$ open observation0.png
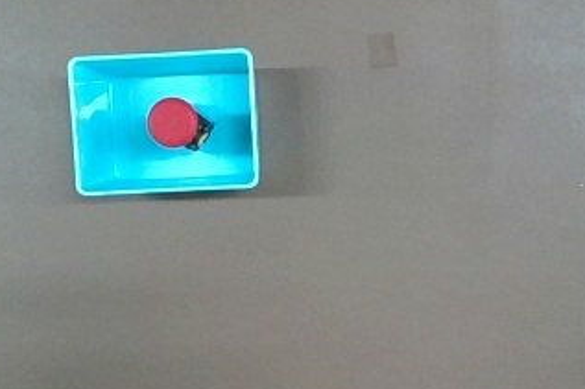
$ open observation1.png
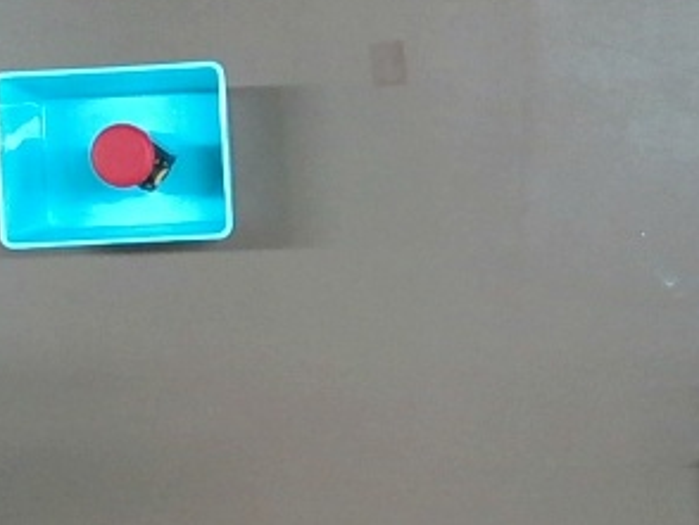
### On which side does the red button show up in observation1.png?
left

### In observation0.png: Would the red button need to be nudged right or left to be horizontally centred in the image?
right

